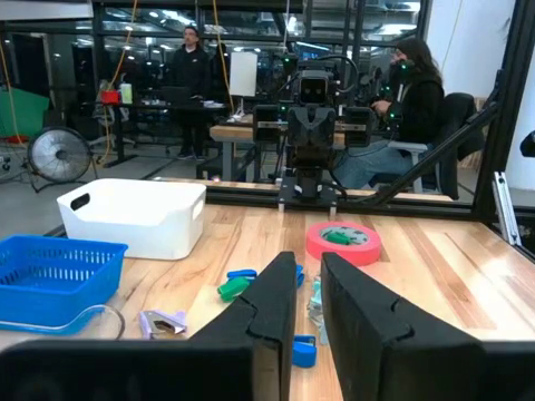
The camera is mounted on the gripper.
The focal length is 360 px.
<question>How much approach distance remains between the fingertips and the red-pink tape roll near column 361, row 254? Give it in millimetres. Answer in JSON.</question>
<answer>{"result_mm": 378}</answer>
